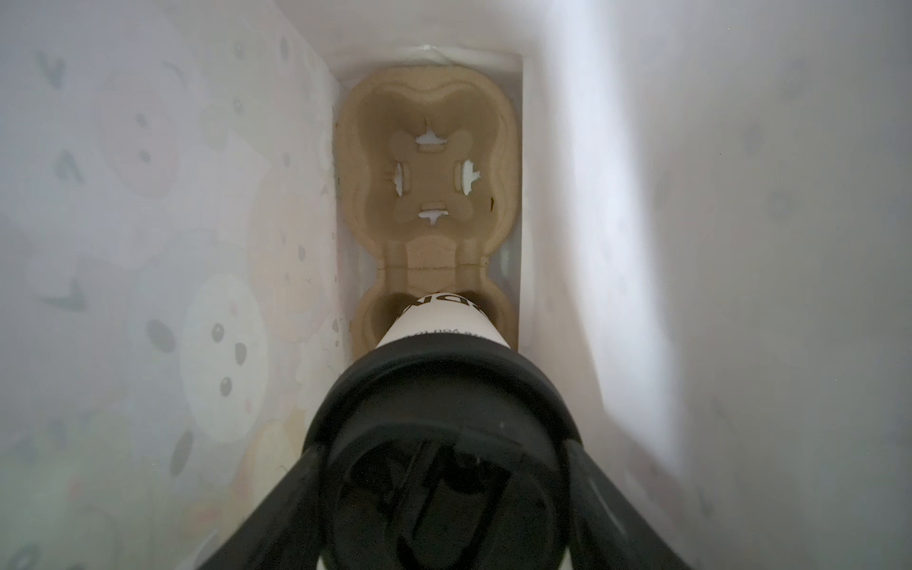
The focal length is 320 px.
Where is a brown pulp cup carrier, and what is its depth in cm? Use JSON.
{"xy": [425, 127], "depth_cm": 19.2}
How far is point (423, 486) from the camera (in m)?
0.082
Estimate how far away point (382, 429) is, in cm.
7.7
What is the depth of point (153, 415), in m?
0.088
